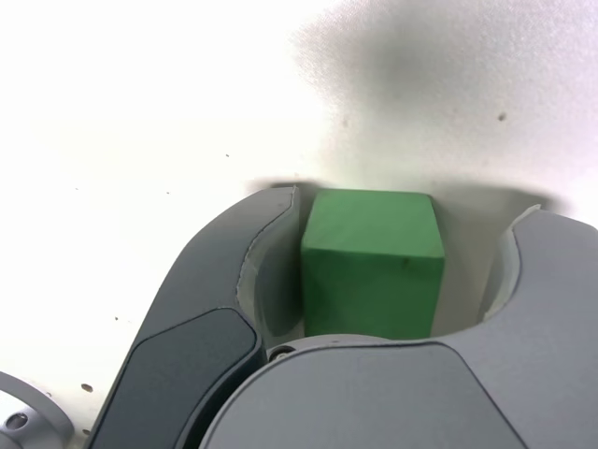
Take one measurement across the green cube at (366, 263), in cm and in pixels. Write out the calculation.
True size ≈ 4.0 cm
Endpoints: (301, 262), (443, 266)
Apparent size = sqrt((443 - 301)^2 + (266 - 262)^2) = 142 px
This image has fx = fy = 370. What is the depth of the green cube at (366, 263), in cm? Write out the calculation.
Depth = focal length * true size / apparent size = 370 * 4.0 / 142 = 10.4 cm
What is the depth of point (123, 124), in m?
0.140
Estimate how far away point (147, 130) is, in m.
0.139
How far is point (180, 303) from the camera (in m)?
0.077
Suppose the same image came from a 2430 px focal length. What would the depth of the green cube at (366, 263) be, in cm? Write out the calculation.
Depth = focal length * true size / apparent size = 2430 * 4.0 / 142 = 68.5 cm
